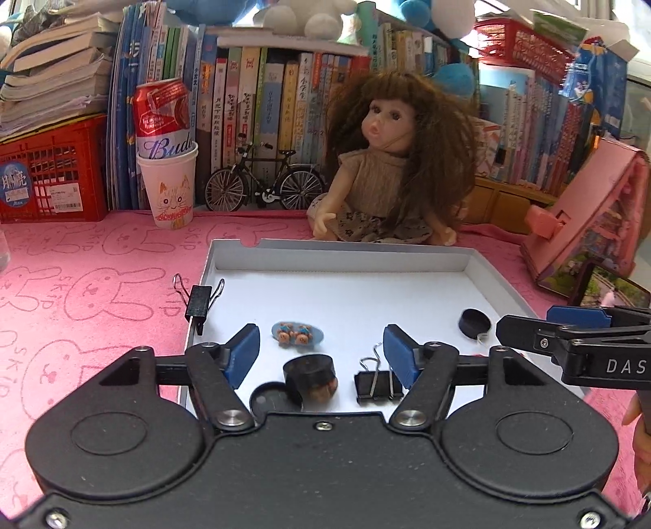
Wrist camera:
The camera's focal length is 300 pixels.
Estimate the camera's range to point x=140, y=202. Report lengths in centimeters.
37.4 centimeters
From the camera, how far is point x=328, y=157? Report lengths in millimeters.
393 millimeters
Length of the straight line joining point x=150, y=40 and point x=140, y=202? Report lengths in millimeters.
230 millimeters
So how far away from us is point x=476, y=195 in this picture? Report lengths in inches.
18.1 inches
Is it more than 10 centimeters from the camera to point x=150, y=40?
Yes
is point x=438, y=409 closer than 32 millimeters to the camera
No
